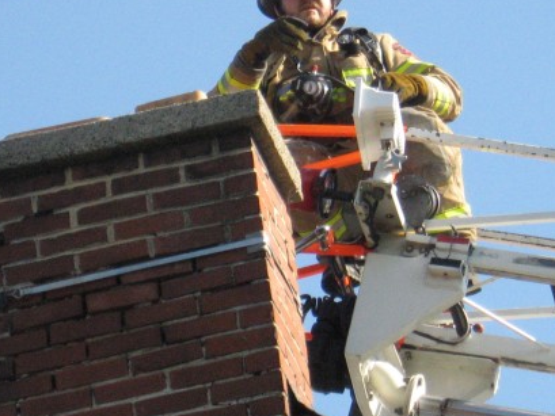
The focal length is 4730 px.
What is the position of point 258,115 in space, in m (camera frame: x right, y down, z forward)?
(-0.06, -0.31, 16.12)

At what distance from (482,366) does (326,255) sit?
114cm

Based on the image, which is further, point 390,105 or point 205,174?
point 390,105

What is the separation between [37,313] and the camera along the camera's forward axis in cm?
1600

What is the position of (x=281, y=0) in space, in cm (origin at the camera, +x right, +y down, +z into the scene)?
(2, -115, 2626)

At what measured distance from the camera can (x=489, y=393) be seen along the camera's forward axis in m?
24.4

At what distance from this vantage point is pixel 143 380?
611 inches

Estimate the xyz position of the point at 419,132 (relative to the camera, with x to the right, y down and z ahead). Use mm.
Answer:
(713, -380, 23671)

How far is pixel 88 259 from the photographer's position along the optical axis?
16047 mm

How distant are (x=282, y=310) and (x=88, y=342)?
0.69 meters

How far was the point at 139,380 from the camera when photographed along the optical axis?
1553cm

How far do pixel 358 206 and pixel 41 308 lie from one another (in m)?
6.83

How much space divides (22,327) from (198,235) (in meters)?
0.67

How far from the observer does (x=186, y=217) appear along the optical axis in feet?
52.6

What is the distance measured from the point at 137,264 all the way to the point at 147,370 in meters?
0.51

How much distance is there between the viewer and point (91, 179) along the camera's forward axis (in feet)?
53.5

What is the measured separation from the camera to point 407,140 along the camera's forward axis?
937 inches

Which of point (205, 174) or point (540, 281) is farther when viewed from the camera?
point (540, 281)

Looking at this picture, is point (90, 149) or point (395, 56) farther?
point (395, 56)

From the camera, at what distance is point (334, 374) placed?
2374 centimetres

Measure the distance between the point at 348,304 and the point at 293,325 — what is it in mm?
7586
